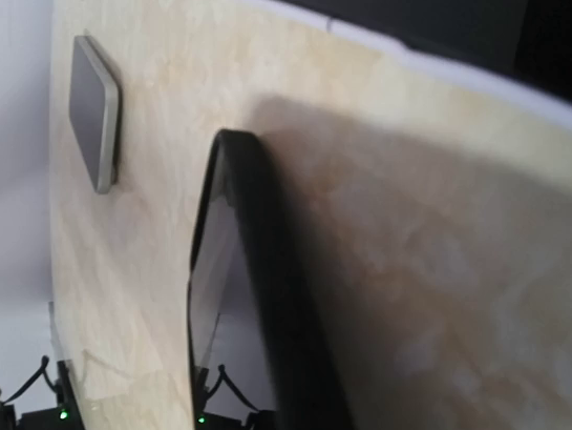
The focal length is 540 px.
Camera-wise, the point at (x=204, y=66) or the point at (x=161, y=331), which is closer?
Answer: the point at (x=204, y=66)
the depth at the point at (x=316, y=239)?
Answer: about 0.138 m
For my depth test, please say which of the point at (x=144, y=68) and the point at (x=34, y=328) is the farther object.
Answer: the point at (x=34, y=328)
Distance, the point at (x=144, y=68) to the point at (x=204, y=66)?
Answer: about 0.078 m
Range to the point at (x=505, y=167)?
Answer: about 0.087 m
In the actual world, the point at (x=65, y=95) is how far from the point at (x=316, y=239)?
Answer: about 0.426 m
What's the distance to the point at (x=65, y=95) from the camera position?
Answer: about 0.484 m
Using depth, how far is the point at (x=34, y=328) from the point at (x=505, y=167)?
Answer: about 0.832 m
